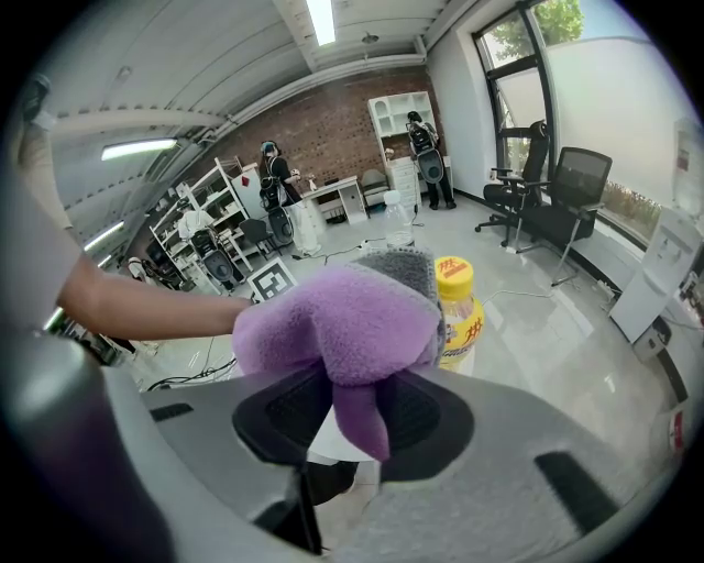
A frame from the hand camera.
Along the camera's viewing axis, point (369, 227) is 2.61 meters out.
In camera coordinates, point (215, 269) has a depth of 2.00 meters.
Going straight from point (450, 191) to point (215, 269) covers 3.70 meters.
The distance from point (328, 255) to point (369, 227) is 0.85 meters.
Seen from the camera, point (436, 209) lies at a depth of 2.38 meters.
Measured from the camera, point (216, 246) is 1.97 meters away.
